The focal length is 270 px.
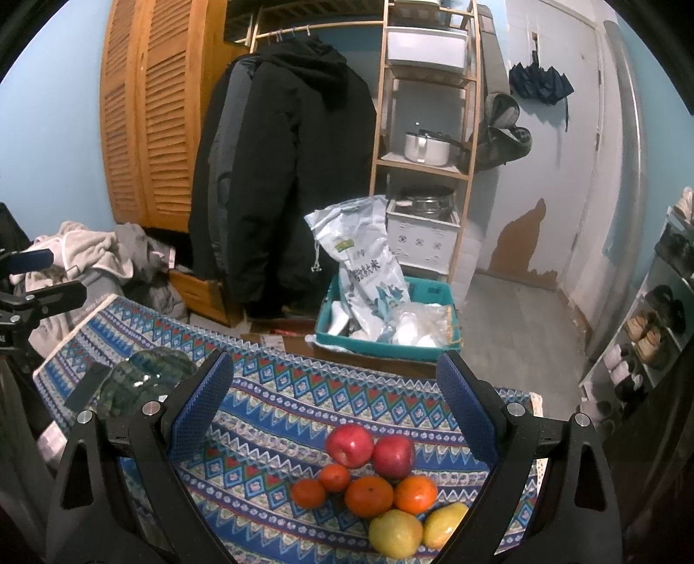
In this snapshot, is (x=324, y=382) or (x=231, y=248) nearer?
(x=324, y=382)

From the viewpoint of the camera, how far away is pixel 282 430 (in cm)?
38.5

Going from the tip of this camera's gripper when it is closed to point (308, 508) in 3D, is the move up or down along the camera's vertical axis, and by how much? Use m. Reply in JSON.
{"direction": "down", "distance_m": 0.273}

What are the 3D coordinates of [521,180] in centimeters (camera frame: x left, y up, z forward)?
(-105.8, 57.0, 118.1)

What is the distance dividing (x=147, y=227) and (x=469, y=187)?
1.226m

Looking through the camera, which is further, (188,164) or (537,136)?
(537,136)

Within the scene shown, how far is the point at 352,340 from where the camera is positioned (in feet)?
1.949

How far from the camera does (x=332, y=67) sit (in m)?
0.575

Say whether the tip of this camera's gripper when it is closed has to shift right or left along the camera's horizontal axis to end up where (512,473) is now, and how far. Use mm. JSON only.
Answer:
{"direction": "right", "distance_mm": 43}

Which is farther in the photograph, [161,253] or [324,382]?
[161,253]

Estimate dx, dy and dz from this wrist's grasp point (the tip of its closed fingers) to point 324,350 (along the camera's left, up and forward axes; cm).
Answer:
(2.8, -13.0, 50.0)

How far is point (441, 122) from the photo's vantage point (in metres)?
0.822

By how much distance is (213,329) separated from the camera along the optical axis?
1.061 m

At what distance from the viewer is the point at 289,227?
0.714 m

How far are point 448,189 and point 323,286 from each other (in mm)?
546

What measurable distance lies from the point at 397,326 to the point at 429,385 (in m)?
0.203

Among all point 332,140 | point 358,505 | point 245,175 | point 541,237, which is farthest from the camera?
point 541,237

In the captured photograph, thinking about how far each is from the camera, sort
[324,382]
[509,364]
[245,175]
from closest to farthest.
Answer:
[324,382], [245,175], [509,364]

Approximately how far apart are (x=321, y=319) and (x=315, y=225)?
8.83 inches

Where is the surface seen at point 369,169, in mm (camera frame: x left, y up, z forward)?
(-108, 353, 795)

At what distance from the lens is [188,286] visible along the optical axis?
1021mm

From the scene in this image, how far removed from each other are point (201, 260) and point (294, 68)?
0.632 meters

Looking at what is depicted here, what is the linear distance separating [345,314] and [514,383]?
79.8 centimetres

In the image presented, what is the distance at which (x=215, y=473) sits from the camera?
0.962 ft

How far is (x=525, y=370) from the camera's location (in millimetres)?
909

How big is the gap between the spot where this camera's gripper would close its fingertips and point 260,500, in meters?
0.337

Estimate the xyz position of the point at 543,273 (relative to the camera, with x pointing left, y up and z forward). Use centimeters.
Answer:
(-138.4, 4.5, 139.4)
